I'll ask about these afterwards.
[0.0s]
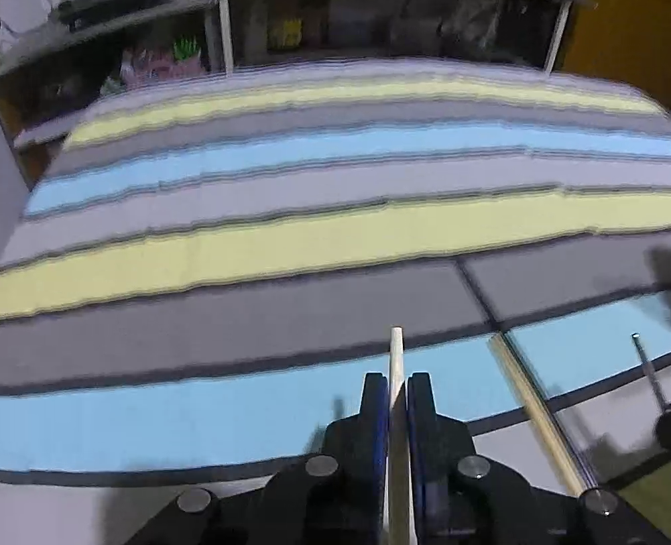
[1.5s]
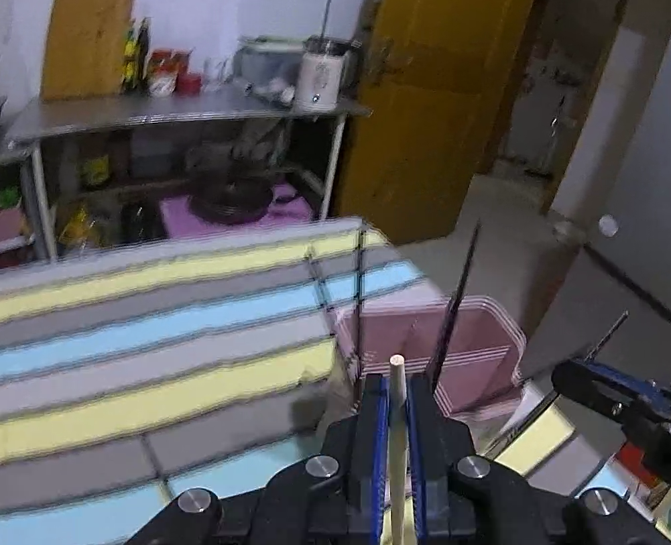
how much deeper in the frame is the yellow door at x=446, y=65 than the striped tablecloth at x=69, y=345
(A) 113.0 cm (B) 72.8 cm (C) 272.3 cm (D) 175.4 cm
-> A
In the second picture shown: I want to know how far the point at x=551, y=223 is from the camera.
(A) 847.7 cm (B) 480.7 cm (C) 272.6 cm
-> C
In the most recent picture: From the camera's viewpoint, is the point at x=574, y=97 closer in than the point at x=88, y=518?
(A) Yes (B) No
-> B
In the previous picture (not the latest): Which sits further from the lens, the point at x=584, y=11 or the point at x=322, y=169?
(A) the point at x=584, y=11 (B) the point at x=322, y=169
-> A
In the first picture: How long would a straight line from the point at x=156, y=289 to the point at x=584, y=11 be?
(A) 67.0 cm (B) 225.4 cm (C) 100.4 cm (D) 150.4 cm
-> D
